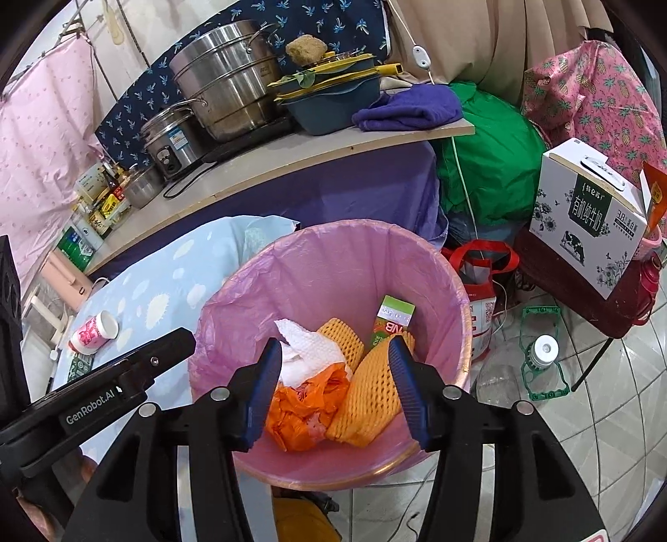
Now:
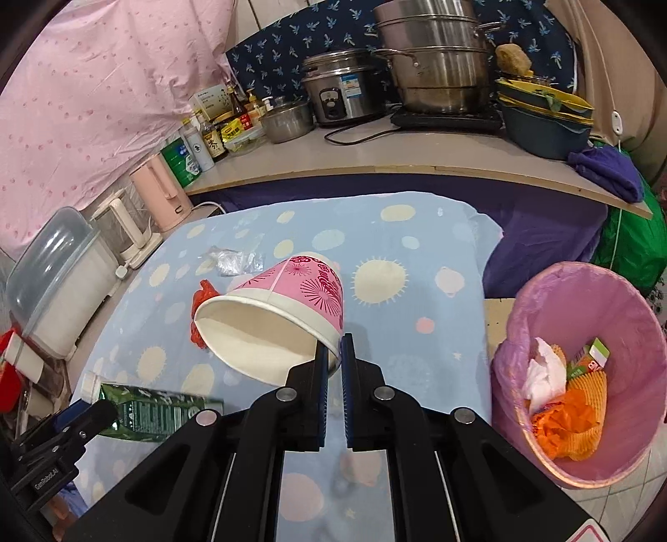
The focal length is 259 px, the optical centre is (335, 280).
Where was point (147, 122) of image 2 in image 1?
[44, 219]
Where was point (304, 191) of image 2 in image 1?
[149, 249]
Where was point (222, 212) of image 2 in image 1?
[106, 284]
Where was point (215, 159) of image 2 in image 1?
[103, 236]
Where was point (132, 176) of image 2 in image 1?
[41, 273]
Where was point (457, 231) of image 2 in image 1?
[216, 247]
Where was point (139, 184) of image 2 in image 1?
[48, 278]
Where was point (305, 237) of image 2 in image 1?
[130, 292]
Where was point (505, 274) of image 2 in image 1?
hidden
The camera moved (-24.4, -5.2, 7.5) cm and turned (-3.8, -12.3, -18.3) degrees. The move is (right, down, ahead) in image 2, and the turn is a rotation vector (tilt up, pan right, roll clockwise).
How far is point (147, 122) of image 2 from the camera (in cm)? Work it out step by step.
Match in image 1: (44, 219)
Lens distortion: too large to triangulate
Depth by eye ≈ 65.9 cm
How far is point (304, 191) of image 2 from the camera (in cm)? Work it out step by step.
Match in image 1: (149, 249)
Lens distortion: too large to triangulate
Depth by eye ≈ 56.2 cm
